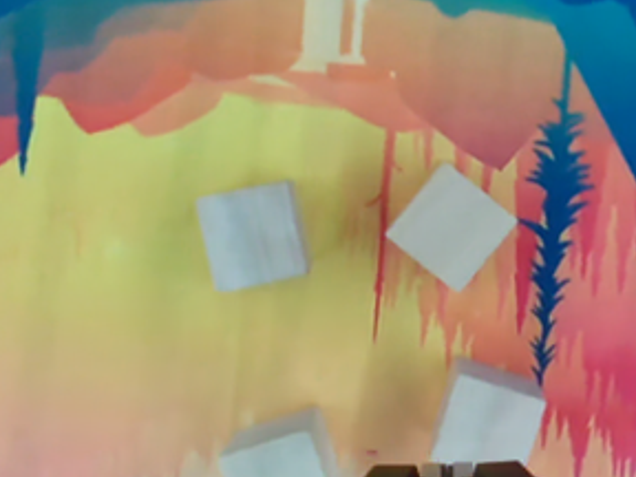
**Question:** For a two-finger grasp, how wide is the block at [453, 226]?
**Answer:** 3.1cm

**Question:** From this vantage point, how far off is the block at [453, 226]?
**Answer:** 31.4cm

